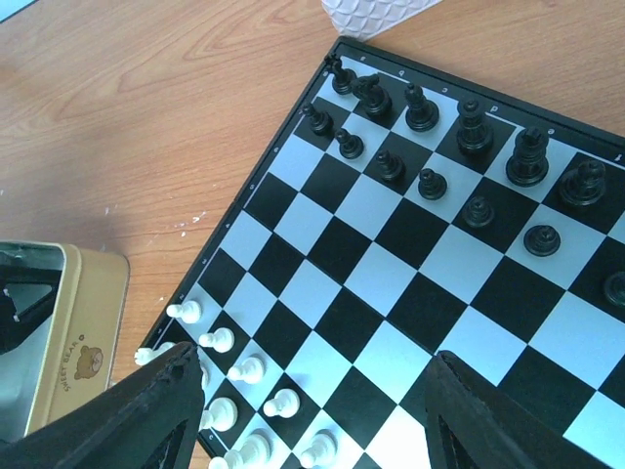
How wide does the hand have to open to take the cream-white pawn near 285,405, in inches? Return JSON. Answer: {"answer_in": 0.6}
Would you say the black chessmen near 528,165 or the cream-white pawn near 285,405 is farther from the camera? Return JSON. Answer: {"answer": "cream-white pawn"}
